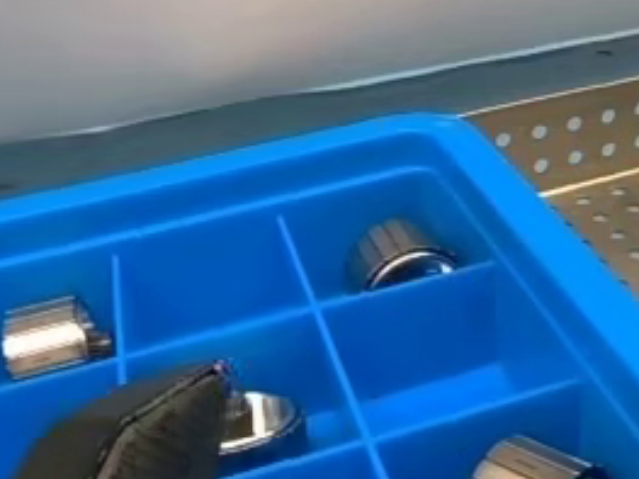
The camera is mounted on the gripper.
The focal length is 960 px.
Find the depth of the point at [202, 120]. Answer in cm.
It's about 45.7 centimeters away.

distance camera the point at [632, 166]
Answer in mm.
Close to 402 millimeters.

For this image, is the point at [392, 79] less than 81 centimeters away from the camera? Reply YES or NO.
YES

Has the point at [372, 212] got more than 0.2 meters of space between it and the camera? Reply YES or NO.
YES

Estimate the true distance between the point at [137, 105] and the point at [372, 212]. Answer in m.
Straight line: 0.192 meters.

